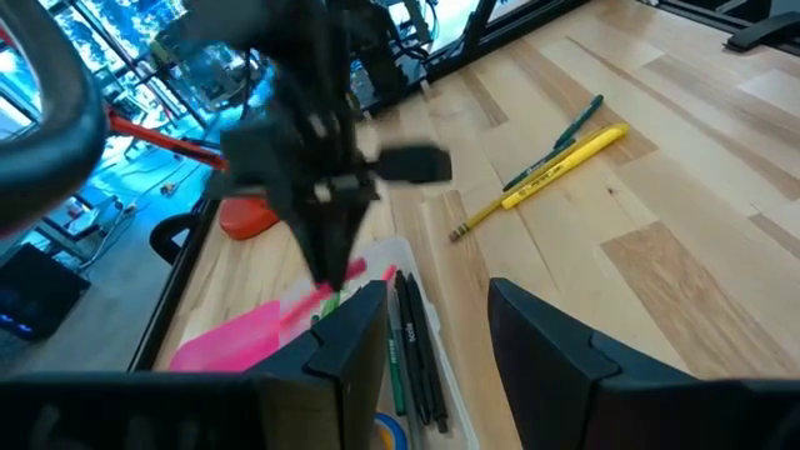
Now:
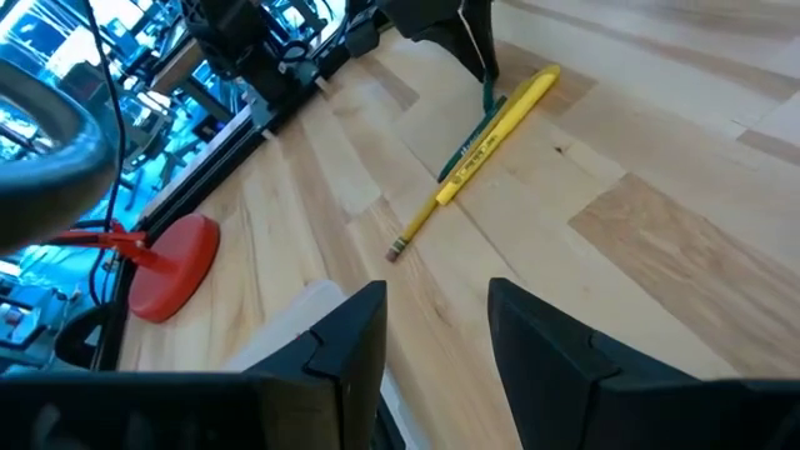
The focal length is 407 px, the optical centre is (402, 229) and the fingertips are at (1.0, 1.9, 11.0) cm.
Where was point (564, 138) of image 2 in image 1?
[617, 183]
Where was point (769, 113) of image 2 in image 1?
[780, 206]
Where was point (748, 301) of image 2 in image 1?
[713, 327]
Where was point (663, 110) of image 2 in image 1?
[701, 183]
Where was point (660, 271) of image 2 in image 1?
[658, 294]
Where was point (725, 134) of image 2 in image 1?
[741, 212]
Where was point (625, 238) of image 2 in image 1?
[640, 265]
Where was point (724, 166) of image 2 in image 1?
[731, 234]
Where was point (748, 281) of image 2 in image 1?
[717, 314]
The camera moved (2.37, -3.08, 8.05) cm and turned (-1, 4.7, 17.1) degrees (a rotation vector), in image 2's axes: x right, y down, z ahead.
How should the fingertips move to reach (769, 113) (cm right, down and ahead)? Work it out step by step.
In image 1: (780, 206)
Lens distortion: small
With the camera's turn undone = (780, 206) rotated by (1, -4.7, -17.1) degrees = (701, 102)
Shift in x = 701 - 769 = -68 px
Pixels from centre = 701 - 402 = 299 px
Depth = (focal length × move right - pixels from centre × move ahead) / shift = (407 × 2.37 - 299 × 8.05) / (-68) = (964.59 - 2406.95) / (-68) = -1442.36 / (-68) = 21.2 cm
Right of the camera ≈ 19.4 cm
Down from the camera ≈ -6.2 cm
Offset = (right, down, depth) - fingertips = (19.4, -6.2, 21.2) - (1.0, 1.9, 11.0) = (18.4, -8.1, 10.2) cm
Would the fingertips close on that exact spot? no
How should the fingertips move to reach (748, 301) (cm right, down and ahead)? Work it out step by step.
In image 1: (713, 327)
Lens distortion: small
With the camera's turn undone = (713, 327) rotated by (1, -4.7, -17.1) degrees = (676, 229)
Shift in x = 676 - 748 = -72 px
Pixels from centre = 676 - 402 = 274 px
Depth = (focal length × move right - pixels from centre × move ahead) / shift = (407 × 2.37 - 274 × 8.05) / (-72) = (964.59 - 2205.7) / (-72) = -1241.11 / (-72) = 17.2 cm
Right of the camera ≈ 14.8 cm
Down from the camera ≈ 3.1 cm
Offset = (right, down, depth) - fingertips = (14.8, 3.1, 17.2) - (1.0, 1.9, 11.0) = (13.8, 1.2, 6.2) cm
Would the fingertips close on that exact spot? no
